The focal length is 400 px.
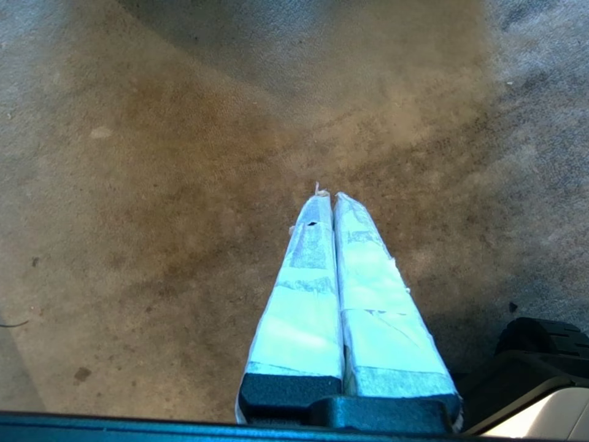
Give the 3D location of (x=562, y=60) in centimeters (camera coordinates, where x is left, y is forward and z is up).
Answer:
(-37.2, 54.7, 22.2)

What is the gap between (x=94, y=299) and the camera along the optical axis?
0.562m

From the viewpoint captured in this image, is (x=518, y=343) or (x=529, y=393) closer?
(x=529, y=393)

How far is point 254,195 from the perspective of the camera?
0.555 m

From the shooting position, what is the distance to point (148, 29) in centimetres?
54.2

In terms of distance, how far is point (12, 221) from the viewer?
21.86 inches

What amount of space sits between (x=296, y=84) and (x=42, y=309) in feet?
1.580

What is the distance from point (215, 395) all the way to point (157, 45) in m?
0.500

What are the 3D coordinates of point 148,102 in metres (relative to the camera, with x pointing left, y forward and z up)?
(0.202, 0.548, 0.164)

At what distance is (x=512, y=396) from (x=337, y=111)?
39.2 cm

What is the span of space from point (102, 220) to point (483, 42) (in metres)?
0.585

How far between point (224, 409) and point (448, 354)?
0.335 m

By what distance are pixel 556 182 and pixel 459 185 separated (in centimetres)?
13.9

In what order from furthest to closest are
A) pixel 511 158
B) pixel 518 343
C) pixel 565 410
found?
1. pixel 511 158
2. pixel 518 343
3. pixel 565 410

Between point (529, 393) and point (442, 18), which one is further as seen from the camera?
point (442, 18)

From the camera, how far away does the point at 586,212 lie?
0.559 metres

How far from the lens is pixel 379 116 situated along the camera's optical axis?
550 mm

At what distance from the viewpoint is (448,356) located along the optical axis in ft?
1.865

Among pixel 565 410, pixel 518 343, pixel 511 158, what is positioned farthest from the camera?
pixel 511 158

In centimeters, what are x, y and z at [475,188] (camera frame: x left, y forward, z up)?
(-25.4, 55.6, 4.5)

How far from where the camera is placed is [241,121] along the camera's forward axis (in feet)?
1.803

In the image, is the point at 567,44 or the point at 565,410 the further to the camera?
the point at 567,44

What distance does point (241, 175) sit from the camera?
0.553 m
